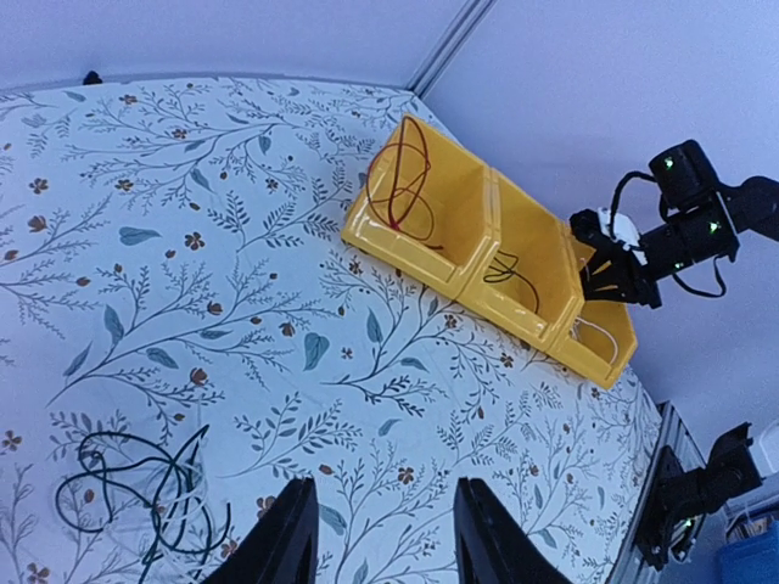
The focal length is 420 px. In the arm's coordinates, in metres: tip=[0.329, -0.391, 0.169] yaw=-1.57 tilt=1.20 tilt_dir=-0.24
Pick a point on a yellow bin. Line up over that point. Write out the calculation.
Yellow bin: at (447, 236)
Going straight down, the gripper lands at: (239, 530)
Offset right in the picture: about 0.159 m
Offset up in the picture: about 0.302 m
Picture right, in the arm's axes = (cos(yaw), sin(yaw)) = (cos(-1.57), sin(-1.57)) = (0.001, -1.000)
Picture up, in the arm's axes = (-sin(yaw), cos(yaw)) = (1.000, 0.001)
Move = offset right * picture right + offset up * picture up = 0.159 * (0.001, -1.000) + 0.302 * (1.000, 0.001) = (0.302, -0.159) m
Goal = tip + move = (0.329, -0.391) + (0.302, -0.159) = (0.631, -0.550) m
Distance to move = sqrt(0.302^2 + (-0.159)^2) = 0.341 m
Lined up before moving (within 0.02 m)? 0.341 >= 0.02, so no
